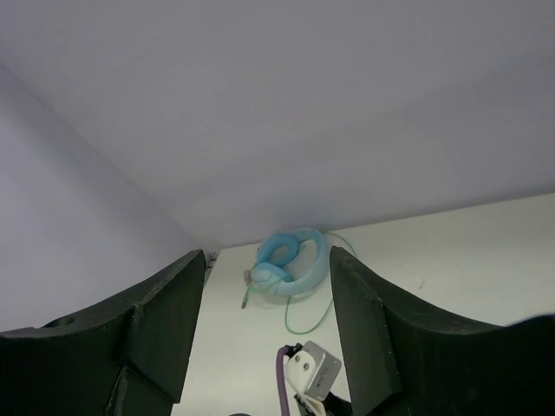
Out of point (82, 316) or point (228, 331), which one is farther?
point (228, 331)

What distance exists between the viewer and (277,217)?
37.05 inches

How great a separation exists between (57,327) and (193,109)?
730mm

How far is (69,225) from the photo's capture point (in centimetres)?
83.1

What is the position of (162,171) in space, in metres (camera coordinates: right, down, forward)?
(-0.314, -0.106, 0.923)

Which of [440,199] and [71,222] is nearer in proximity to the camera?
[440,199]

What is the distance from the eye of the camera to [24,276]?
73.5 cm

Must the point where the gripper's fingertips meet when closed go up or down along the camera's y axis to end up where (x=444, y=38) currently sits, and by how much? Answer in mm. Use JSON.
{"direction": "up", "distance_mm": 282}

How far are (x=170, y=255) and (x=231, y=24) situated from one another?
70.4cm

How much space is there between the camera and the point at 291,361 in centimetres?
34.4

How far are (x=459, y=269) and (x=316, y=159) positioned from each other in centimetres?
36.2

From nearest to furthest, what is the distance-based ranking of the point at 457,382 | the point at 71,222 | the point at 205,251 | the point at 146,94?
1. the point at 457,382
2. the point at 146,94
3. the point at 71,222
4. the point at 205,251

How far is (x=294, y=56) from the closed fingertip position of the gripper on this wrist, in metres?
0.535

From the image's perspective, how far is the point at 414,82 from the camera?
0.578 metres

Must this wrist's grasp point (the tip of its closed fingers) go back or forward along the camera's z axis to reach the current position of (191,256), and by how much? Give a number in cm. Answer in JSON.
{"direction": "back", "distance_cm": 2.1}

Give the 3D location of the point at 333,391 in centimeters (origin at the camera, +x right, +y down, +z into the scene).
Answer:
(10.0, 33.4, 62.8)

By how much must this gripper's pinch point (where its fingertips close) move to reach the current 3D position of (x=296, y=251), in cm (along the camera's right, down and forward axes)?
(5.0, 9.0, 76.1)

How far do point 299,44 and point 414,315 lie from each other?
0.591 meters

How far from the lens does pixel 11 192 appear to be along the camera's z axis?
2.443 feet

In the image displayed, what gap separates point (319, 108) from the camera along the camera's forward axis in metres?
0.661

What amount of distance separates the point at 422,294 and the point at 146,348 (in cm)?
66.7

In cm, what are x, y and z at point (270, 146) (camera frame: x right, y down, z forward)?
(-2.0, -14.1, 76.3)

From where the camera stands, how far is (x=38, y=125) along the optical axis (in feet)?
2.672

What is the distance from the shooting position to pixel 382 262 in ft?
2.492

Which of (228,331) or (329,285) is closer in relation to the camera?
(329,285)

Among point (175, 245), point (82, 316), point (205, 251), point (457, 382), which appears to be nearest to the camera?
point (457, 382)

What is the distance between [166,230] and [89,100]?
426 millimetres
